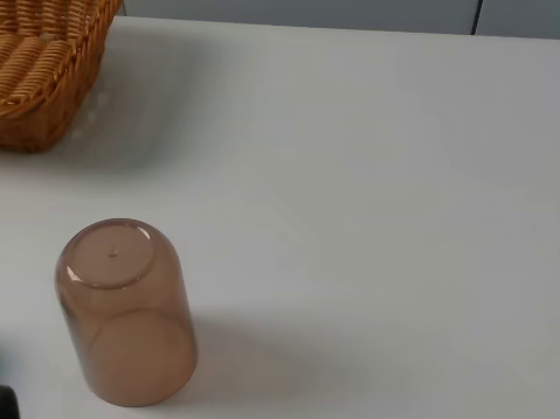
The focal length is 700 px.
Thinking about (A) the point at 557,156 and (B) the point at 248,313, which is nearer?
(B) the point at 248,313

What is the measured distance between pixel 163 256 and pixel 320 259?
146 millimetres

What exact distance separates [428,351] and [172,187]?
8.70 inches

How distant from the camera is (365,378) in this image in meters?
0.411

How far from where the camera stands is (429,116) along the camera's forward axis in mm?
582

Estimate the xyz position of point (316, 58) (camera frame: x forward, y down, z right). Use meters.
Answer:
(0.638, -0.135, 0.032)

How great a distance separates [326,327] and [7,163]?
280mm

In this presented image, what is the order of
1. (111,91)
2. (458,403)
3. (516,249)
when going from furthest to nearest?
(111,91), (516,249), (458,403)

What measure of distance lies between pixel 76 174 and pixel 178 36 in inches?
7.78

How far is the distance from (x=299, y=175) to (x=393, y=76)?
15.1cm

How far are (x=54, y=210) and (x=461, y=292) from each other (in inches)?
11.33

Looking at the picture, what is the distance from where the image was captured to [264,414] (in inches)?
15.53

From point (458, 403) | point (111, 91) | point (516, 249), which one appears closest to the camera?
point (458, 403)

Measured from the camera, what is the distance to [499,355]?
16.65 inches

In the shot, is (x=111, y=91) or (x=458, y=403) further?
(x=111, y=91)

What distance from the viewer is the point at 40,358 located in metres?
0.419

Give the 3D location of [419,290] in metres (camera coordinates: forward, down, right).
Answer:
(0.456, 0.052, 0.090)

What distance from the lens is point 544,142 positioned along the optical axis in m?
0.559

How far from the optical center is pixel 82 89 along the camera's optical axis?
55.2 cm

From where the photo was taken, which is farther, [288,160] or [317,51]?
[317,51]

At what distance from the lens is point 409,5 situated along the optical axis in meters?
0.738

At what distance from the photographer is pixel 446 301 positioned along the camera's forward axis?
1.478ft

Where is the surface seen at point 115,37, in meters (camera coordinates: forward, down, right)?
(0.661, -0.160, -0.153)
